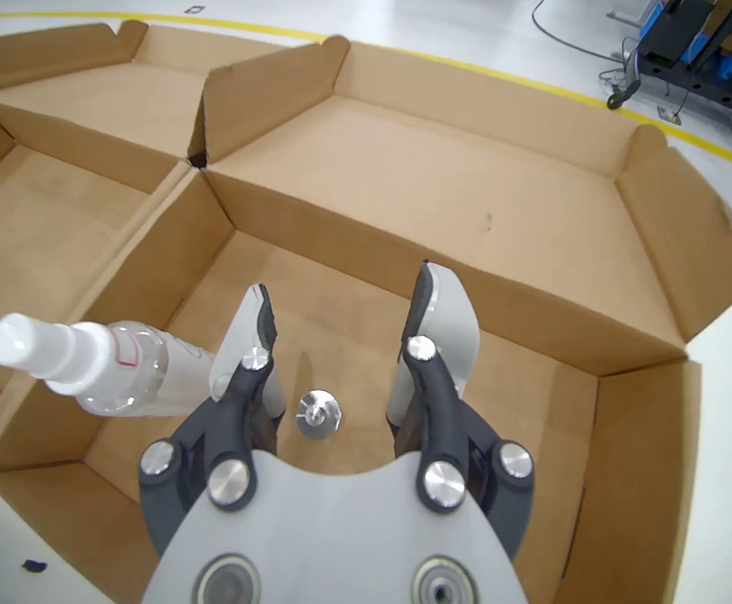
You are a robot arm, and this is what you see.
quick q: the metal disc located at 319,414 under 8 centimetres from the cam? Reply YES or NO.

NO.

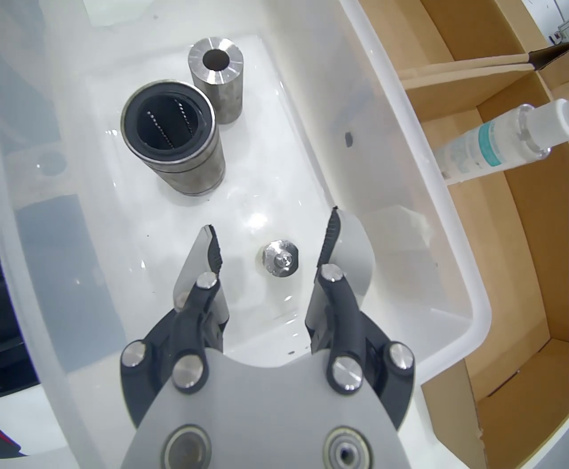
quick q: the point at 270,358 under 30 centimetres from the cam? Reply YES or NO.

YES.

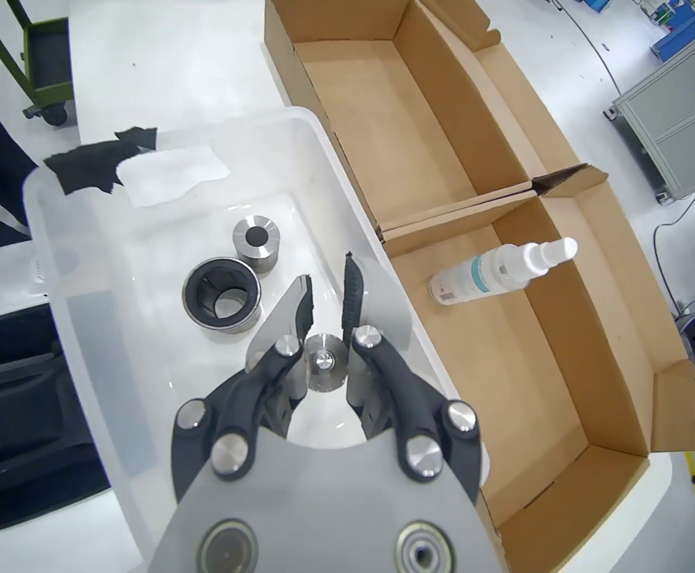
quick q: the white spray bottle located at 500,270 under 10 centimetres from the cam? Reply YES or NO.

NO.

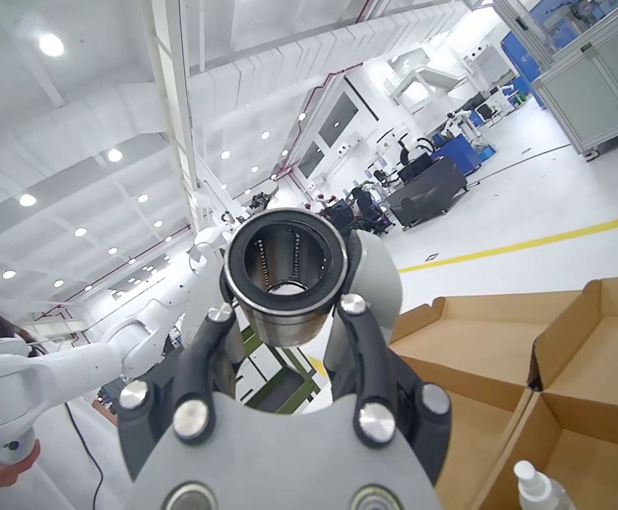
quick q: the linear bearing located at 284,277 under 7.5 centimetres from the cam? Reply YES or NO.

NO.

